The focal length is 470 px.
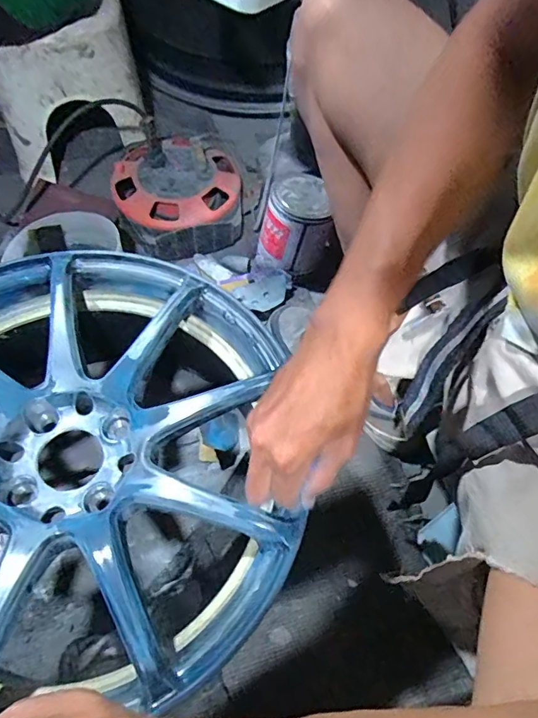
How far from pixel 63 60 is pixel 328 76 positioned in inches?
17.32

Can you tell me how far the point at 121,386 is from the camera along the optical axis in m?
0.45

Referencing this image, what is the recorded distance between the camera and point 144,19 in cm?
86.9

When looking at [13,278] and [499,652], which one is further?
[13,278]

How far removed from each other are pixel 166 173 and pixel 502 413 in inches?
24.67

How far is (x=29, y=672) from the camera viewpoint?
47.8cm

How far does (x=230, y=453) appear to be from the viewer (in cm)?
61.8

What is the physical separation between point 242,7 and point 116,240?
326 mm

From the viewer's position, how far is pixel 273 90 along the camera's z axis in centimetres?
97.4

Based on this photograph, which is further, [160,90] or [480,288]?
[160,90]

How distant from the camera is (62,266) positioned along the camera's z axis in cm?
49.8

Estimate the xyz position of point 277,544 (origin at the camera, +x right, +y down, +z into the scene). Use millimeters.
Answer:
(7, 151, 375)

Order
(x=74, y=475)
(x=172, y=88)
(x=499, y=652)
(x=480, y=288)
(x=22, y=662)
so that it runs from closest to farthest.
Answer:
(x=499, y=652), (x=480, y=288), (x=22, y=662), (x=74, y=475), (x=172, y=88)

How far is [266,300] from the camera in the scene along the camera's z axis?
2.477 ft

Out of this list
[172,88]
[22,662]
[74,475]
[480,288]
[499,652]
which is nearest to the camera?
[499,652]

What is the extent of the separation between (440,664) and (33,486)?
47.3 centimetres

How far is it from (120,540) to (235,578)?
0.338ft

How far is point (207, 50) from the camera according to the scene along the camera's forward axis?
0.91 m

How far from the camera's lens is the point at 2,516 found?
0.39 meters

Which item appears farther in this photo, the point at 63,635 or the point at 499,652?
the point at 63,635

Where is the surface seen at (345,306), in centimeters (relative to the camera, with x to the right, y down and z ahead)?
(5.3, -3.5, 33.0)

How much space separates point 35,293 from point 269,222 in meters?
0.36

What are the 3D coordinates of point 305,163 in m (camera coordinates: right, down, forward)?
(0.059, -0.313, 0.783)
